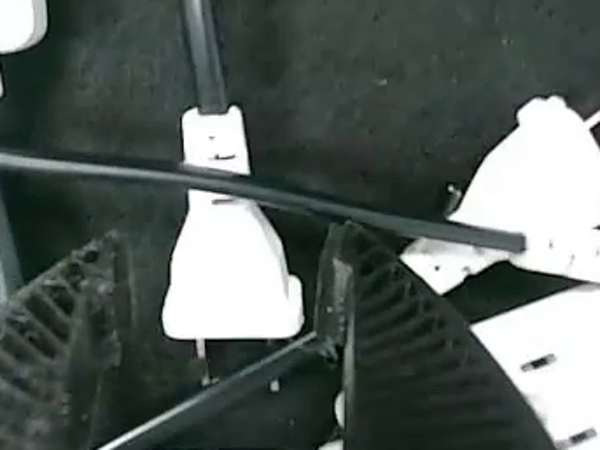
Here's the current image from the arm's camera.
Q1. Which has the lower depth value, the spot at [509, 401] or the spot at [569, 440]?
A1. spot at [509, 401]

Q2. What depth does the camera see the spot at [429, 128] at? (Unit: m) Number only.
A2. 0.137

Q3. How far is the spot at [583, 442] from me, looking through this camera? (Unit: m) Number only.
A3. 0.129

Q4. Does the spot at [483, 403] lie farther from the camera than the spot at [592, 142]? Write 1 for yes and 0 for no.
A4. 0

Q5. What's the 3D distance the spot at [509, 401] to the spot at [280, 268]? (Unit: m) Number only.
A5. 0.044

Q6. I want to know how far the spot at [280, 268] is from the camera. (Unit: m) Number only.
A6. 0.129

Q7. distance the spot at [592, 142] and the spot at [429, 128]
(Unit: m) Number only.
A7. 0.025

